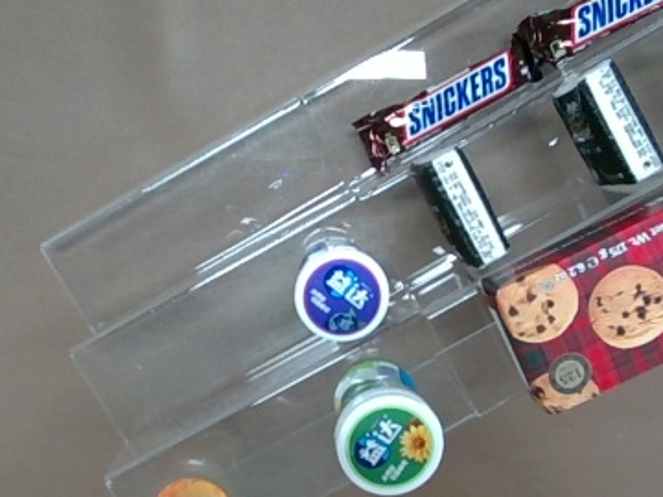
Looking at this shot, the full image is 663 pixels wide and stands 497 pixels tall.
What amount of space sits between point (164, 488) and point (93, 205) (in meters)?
0.224

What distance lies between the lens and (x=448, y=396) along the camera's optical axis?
0.469m

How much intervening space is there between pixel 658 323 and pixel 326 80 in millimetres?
293

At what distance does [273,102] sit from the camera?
556 millimetres

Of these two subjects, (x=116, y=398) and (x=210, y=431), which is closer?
(x=210, y=431)

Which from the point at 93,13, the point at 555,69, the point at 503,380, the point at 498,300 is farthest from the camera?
the point at 93,13

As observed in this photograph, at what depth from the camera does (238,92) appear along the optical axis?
0.556 m

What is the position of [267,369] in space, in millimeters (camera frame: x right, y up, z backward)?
(-49, -94, -565)

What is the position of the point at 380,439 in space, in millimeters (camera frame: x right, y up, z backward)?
(24, -95, -360)

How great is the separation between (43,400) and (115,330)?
8.5cm

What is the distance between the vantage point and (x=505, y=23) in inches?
21.73

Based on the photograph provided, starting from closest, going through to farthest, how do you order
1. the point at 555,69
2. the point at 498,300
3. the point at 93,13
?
the point at 498,300 → the point at 555,69 → the point at 93,13

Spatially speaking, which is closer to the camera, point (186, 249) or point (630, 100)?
point (630, 100)

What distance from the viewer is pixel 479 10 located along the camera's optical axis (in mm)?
552

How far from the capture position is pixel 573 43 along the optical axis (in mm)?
426

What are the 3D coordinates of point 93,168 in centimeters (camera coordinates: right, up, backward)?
(-18.0, 6.0, -55.9)

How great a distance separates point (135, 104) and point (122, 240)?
102mm

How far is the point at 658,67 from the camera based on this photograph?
1.811 feet

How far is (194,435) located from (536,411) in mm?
275

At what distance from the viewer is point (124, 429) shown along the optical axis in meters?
0.576

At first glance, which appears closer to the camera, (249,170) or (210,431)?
(210,431)

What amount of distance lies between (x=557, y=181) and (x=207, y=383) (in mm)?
313

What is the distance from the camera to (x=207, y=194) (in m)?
0.559
